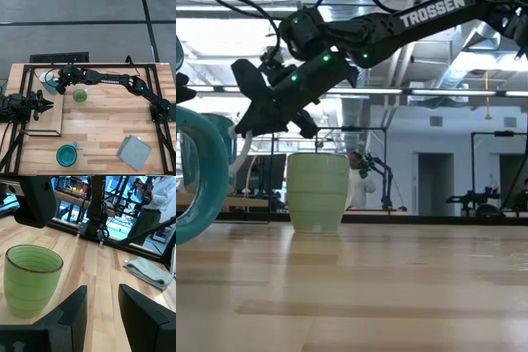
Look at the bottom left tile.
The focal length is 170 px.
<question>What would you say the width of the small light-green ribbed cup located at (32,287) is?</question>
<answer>Close to 8.0 centimetres.</answer>
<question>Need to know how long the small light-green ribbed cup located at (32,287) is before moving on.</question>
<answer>Around 12.0 centimetres, longest side.</answer>
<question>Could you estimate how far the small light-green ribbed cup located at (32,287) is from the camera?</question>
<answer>23.9 centimetres or so.</answer>
